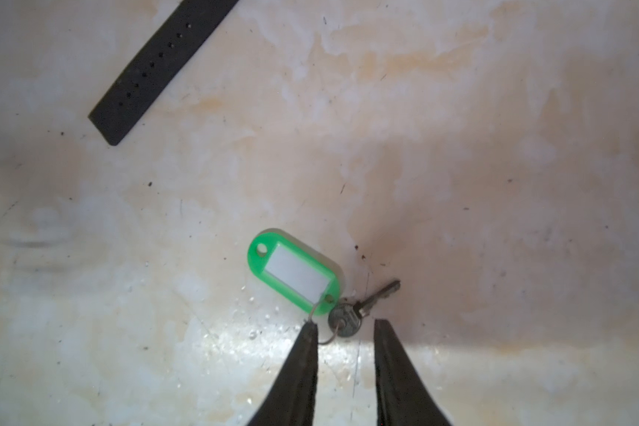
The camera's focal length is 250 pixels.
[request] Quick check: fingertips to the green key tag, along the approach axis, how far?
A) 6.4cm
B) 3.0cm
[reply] B) 3.0cm
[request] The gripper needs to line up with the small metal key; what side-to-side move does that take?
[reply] right by 0.2cm
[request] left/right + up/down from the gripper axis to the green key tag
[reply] left by 1.8cm, up by 0.0cm
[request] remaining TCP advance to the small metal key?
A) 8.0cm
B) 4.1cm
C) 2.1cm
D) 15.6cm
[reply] C) 2.1cm
